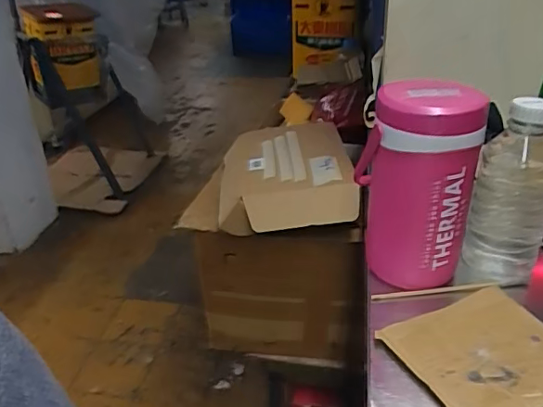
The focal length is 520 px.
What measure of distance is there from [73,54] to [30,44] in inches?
7.54

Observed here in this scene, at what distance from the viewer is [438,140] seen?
1.743ft

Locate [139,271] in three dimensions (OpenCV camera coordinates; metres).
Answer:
(-0.524, 0.270, 2.066)

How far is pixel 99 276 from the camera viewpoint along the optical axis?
2.108 metres

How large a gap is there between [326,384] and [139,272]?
3.857 feet

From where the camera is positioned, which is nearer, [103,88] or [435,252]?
[435,252]

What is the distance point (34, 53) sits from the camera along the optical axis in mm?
2340

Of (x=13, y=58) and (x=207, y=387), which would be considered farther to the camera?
(x=13, y=58)

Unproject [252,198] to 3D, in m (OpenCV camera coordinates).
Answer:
(-0.034, -0.008, 0.894)

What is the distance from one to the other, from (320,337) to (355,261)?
0.690 ft

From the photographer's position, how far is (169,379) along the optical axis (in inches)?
63.30

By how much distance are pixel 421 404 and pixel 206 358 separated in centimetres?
123.8

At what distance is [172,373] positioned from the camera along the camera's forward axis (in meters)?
1.625

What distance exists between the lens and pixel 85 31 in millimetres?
2268

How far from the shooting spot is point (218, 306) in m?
1.027

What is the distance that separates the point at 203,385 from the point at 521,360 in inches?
47.47

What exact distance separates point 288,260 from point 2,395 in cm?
75.0

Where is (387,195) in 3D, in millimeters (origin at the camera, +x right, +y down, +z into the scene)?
(139, -10, 617)

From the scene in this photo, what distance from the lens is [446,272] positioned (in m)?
0.634

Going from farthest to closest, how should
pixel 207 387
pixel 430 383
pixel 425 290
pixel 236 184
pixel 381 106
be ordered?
1. pixel 207 387
2. pixel 236 184
3. pixel 425 290
4. pixel 381 106
5. pixel 430 383

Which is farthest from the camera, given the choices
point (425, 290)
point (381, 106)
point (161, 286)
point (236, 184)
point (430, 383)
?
point (161, 286)

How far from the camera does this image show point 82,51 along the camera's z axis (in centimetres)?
231.9

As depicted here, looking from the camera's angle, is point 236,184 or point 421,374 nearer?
point 421,374
